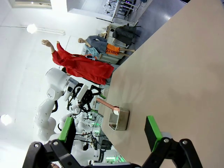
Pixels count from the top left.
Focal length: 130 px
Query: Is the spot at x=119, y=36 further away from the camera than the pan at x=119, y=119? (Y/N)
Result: Y
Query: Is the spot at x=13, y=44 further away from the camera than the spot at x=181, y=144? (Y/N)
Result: Y
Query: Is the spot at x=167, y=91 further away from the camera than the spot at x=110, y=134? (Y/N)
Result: N
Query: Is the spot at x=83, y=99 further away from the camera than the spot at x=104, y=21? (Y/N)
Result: N
